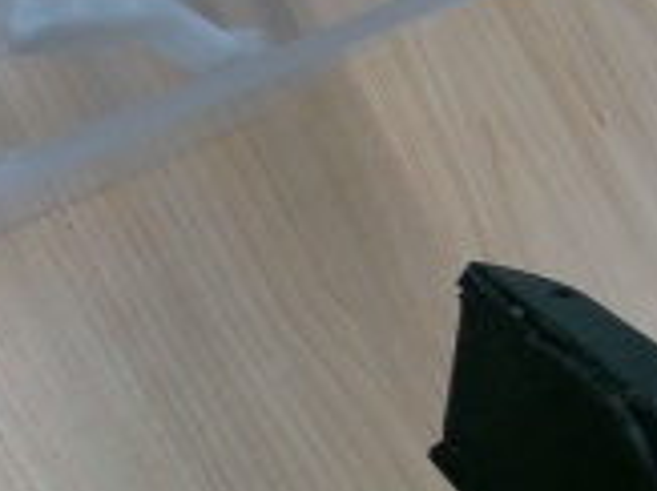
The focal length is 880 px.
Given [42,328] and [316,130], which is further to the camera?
[316,130]

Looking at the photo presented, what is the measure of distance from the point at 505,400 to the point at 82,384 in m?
0.169

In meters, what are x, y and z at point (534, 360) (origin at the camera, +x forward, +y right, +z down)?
(0.093, 0.019, 0.011)

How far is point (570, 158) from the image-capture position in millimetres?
371

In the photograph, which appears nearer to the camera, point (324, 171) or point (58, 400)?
point (58, 400)

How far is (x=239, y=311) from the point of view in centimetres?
27.5

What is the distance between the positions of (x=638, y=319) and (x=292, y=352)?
0.154m

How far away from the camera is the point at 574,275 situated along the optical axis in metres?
0.357

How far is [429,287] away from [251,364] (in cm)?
7.6

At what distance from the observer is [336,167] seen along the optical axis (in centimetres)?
30.9

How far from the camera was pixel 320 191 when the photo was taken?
30.3 centimetres

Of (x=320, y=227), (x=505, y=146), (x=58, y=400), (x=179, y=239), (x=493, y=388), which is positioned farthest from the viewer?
(x=505, y=146)

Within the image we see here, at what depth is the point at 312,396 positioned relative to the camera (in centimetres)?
28.3

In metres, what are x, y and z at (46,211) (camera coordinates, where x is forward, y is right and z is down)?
(0.244, -0.081, -0.010)

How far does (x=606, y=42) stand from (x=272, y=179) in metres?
0.178

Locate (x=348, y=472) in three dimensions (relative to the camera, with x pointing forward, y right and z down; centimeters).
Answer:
(28.3, 0.5, 7.2)

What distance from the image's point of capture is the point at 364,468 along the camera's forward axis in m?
0.287

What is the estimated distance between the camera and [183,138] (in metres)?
0.273

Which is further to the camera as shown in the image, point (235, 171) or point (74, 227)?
point (235, 171)

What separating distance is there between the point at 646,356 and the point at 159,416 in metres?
0.186

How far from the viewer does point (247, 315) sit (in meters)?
0.276

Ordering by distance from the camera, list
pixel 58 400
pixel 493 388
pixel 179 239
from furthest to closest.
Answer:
1. pixel 179 239
2. pixel 58 400
3. pixel 493 388

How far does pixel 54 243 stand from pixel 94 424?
0.176ft
